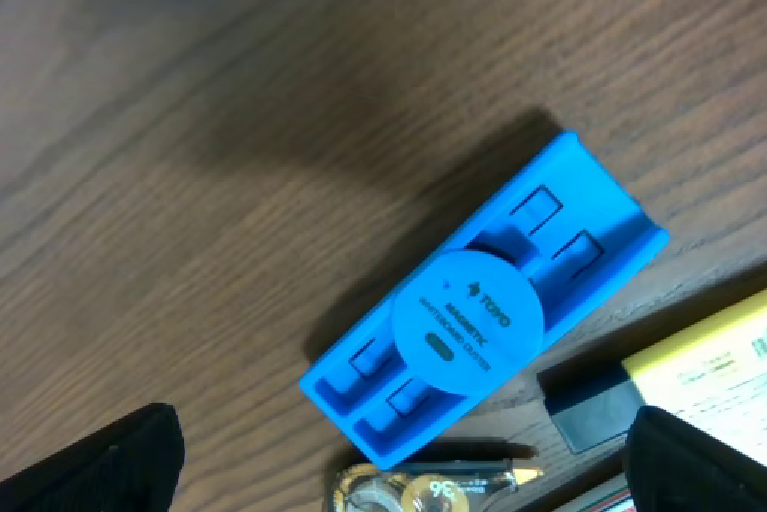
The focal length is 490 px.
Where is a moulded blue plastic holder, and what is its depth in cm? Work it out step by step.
Position in the image: (560, 239)
Endpoints: (347, 435), (618, 185)
Apparent span = √((618 − 347)² + (435 − 185)²) = 369 px
Actual span ≈ 14.2 cm
Distance = focal length × actual span / apparent span = 490 × 14.2 / 369 = 18.9 cm
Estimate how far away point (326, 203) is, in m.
0.207
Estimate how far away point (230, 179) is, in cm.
21.4
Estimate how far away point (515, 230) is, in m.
0.171
